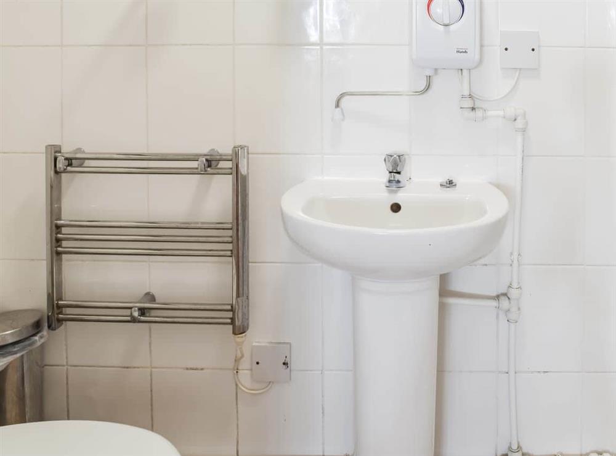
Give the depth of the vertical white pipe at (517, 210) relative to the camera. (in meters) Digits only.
2.105
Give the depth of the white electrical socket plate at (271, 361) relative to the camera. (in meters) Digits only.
2.185
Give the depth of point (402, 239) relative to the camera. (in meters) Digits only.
1.747
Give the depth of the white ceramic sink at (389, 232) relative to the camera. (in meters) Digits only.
1.745
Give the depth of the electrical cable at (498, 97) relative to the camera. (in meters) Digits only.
2.112
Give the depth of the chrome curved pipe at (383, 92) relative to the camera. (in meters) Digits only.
2.093
